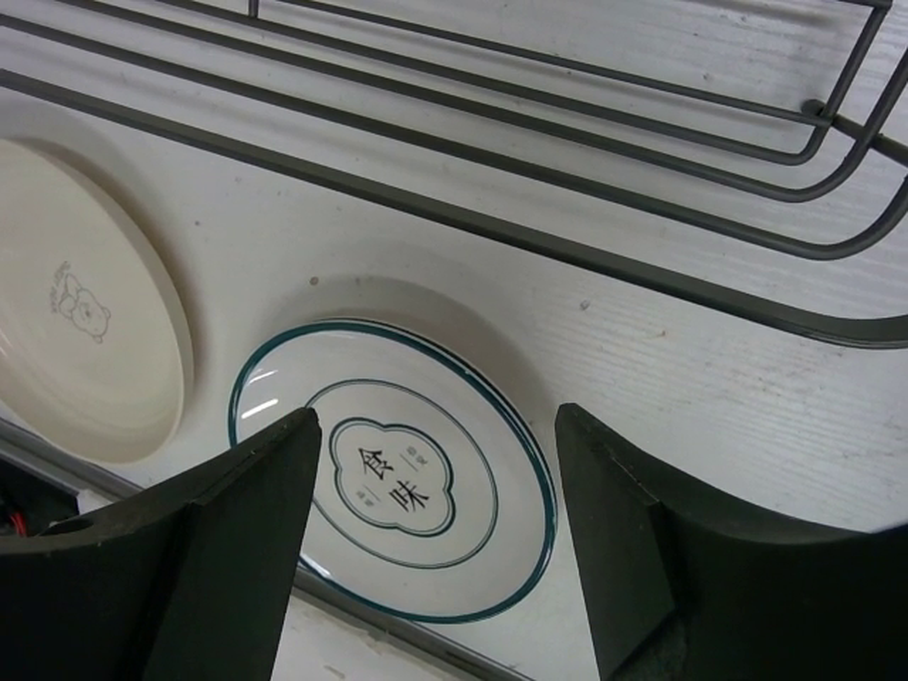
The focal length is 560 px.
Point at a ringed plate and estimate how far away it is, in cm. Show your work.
Position in the image: (412, 383)
Edges: (310, 325), (493, 614)
Size in pixels = √((493 - 310)² + (614 - 325)²) = 342 px
Actual size ≈ 17.3 cm
Distance from the camera = focal length × actual size / size in pixels = 560 × 17.3 / 342 = 28.3 cm
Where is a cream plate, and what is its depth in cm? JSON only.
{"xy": [85, 327], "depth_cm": 34.1}
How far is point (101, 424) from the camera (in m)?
0.37
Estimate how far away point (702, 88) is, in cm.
18.4
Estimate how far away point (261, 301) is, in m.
0.29
